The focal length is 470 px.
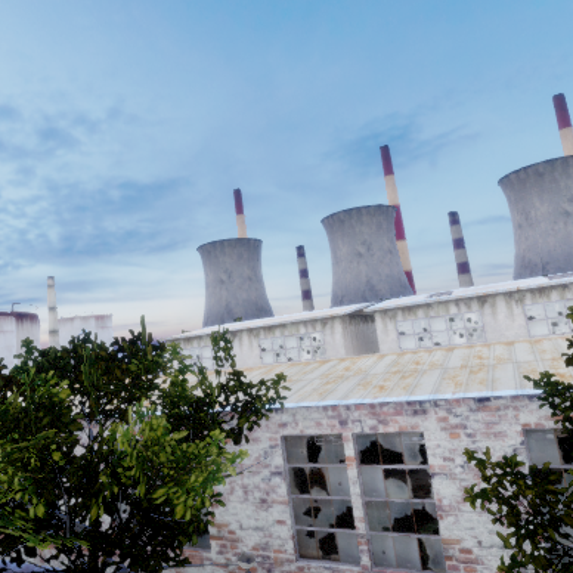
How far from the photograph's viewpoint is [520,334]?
3040 centimetres

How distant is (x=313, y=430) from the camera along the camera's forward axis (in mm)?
12207

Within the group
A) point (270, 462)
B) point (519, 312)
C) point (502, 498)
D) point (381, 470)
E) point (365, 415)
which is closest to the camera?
point (502, 498)

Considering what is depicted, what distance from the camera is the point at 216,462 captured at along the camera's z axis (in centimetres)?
671

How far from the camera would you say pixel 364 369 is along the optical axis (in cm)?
1528

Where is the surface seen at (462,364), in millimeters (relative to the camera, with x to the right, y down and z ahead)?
(4994, 2253, 13735)

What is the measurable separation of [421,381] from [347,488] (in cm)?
1036

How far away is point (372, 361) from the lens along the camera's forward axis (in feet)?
54.2

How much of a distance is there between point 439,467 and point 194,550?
7569 millimetres

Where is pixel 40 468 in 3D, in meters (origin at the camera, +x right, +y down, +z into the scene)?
(-3.97, 2.97, 7.52)

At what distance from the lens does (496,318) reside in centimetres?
3099

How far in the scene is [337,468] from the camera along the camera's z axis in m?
21.0

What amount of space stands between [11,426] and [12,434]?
14 cm

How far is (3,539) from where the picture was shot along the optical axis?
7706mm

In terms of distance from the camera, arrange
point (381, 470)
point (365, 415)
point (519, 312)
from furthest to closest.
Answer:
point (519, 312) > point (381, 470) > point (365, 415)

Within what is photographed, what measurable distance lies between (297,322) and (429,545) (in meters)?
25.5

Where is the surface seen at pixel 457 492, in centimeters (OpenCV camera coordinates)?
(375, 459, 1075)

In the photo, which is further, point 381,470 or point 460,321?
point 460,321

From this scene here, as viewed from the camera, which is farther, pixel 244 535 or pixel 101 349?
pixel 244 535

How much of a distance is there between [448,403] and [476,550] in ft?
10.2

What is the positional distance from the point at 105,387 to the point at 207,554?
7.82m

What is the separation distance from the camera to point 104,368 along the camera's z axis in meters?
10.3

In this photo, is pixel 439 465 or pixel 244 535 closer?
pixel 439 465
